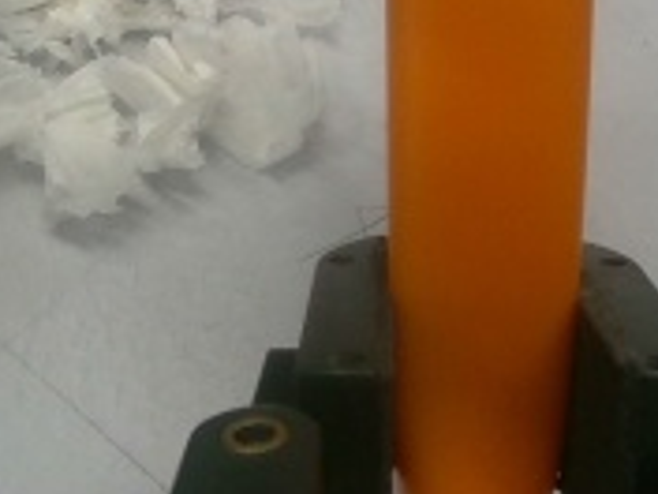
Which one is deeper in the image, the paper scraps at (95, 95) or the orange handle at (487, 151)?
Answer: paper scraps
Which one is deeper in the image, the spot at (259, 484) or the spot at (615, 5)?
Answer: spot at (615, 5)
If you stretched a string from the orange handle at (487, 151) straight to the paper scraps at (95, 95), how long would it be? Use meters. Digits only.
Answer: 0.170
The spot at (364, 424) is how far from the camera? Use meters. Digits only.
Answer: 0.077
Please report how much more distance separates the camera from the spot at (256, 129) than from the spot at (450, 398). Use meters. Digits only.
Answer: 0.123
distance from camera to the spot at (600, 13)? Use meters. Digits only.
Answer: 0.224
